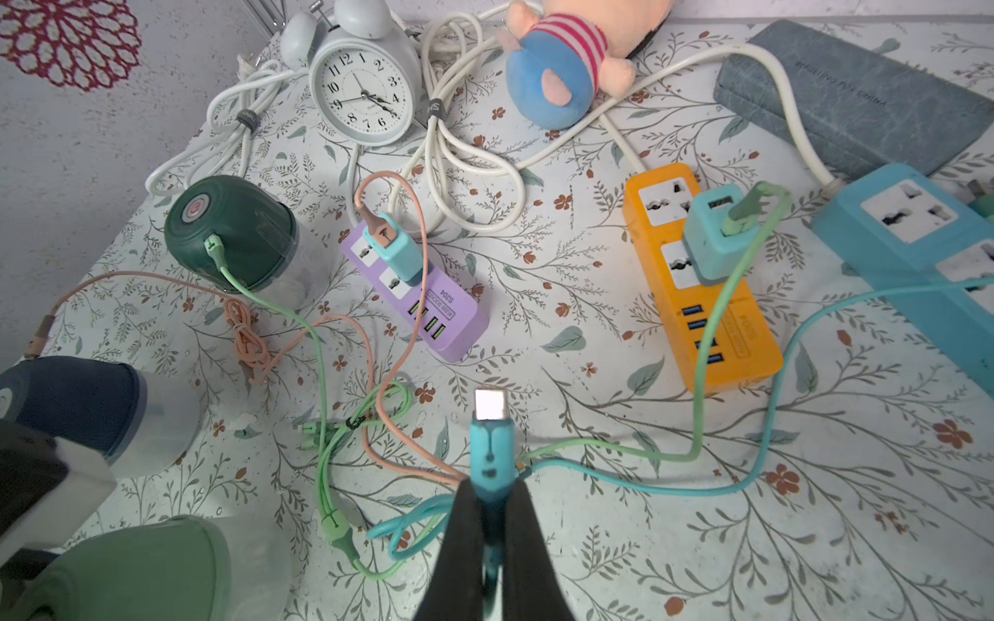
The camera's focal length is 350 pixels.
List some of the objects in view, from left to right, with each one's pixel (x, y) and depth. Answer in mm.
- dark green container: [259, 234]; 284 mm
- white alarm clock: [365, 80]; 354 mm
- teal charger adapter: [403, 255]; 262 mm
- purple power strip: [453, 322]; 273 mm
- plush toy: [558, 62]; 296 mm
- teal charger adapter: [714, 253]; 199 mm
- orange power strip: [744, 351]; 213 mm

